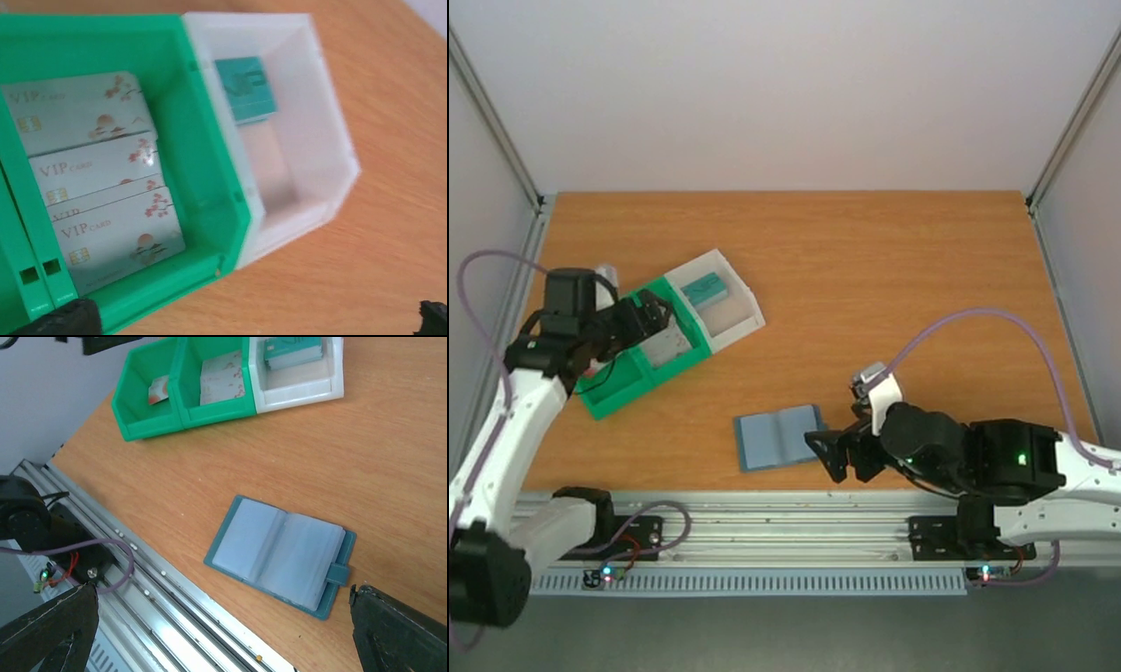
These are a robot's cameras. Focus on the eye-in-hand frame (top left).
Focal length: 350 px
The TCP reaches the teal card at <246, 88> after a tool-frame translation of 12 millimetres to the left, 24 millimetres up and 249 millimetres forward.
